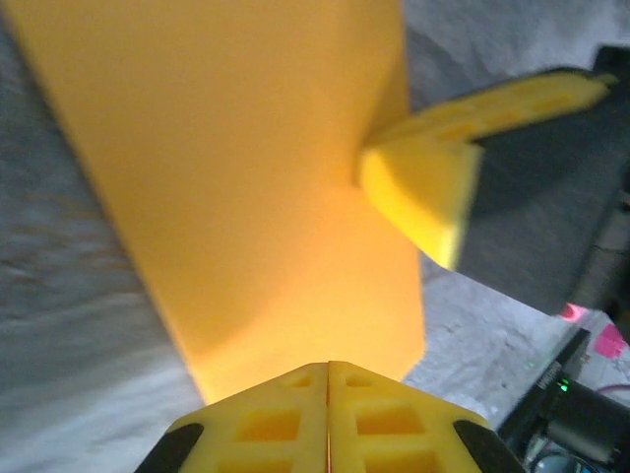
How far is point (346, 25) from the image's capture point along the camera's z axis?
10.4 cm

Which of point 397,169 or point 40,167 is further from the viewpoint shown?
point 397,169

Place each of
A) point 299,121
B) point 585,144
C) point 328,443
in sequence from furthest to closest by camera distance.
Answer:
1. point 299,121
2. point 585,144
3. point 328,443

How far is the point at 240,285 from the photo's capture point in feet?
0.35

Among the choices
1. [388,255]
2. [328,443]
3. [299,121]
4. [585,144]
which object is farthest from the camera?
[388,255]

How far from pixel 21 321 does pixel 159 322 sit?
0.090ft

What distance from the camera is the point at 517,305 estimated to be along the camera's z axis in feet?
0.86

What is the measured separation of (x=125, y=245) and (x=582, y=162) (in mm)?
102

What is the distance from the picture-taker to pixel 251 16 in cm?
8.7

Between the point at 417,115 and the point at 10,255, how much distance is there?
112 millimetres

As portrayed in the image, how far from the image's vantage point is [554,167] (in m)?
0.09

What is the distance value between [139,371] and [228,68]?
0.07m

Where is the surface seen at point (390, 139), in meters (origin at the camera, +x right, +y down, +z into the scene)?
(0.021, -0.029, 0.115)

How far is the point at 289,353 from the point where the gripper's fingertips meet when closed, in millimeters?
35

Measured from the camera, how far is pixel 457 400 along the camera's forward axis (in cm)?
23.9

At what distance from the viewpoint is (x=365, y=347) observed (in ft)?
0.51

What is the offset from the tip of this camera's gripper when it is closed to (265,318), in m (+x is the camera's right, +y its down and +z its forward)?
(-0.018, -0.011, 0.022)

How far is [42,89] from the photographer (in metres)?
0.07

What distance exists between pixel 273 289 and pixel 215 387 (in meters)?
0.03

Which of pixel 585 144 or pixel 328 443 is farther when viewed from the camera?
pixel 585 144

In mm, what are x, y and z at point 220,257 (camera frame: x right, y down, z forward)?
(-25, 5, 99)

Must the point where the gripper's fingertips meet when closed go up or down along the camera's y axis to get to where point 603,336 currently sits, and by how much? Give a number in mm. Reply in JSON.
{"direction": "down", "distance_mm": 95}

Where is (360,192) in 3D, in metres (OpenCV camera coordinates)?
(0.013, -0.014, 0.126)

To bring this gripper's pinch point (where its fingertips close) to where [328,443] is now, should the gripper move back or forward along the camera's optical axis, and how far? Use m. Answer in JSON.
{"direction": "back", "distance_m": 0.031}

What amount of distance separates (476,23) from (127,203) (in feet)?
0.45

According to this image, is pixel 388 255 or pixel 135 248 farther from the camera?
pixel 388 255

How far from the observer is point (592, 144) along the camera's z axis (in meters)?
0.08
